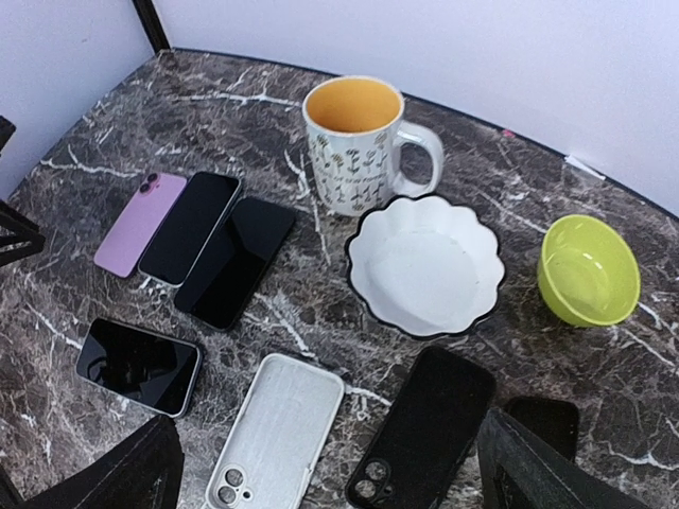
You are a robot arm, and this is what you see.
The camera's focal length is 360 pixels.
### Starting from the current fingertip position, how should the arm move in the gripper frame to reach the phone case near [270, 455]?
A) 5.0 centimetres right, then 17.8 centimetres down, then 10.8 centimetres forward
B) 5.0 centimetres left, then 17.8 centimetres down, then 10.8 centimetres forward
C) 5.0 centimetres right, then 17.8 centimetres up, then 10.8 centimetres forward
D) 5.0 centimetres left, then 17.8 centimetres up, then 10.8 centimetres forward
B

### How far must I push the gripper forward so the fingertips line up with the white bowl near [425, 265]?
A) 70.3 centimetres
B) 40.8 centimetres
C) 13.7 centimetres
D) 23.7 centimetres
D

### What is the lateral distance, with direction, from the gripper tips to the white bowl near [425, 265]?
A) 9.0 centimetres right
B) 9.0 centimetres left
A

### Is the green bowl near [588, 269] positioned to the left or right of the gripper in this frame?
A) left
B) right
B

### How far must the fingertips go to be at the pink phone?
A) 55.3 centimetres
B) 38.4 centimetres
B

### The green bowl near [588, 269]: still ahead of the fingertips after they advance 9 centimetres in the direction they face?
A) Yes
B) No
A

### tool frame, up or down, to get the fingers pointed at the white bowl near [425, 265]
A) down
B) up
A

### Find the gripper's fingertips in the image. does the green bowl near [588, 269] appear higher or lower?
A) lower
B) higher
B

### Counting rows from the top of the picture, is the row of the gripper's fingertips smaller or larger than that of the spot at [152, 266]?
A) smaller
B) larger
B

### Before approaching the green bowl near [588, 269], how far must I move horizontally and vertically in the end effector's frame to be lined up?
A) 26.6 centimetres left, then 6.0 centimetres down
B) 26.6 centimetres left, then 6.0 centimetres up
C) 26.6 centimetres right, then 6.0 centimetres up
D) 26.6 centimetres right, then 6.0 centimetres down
D

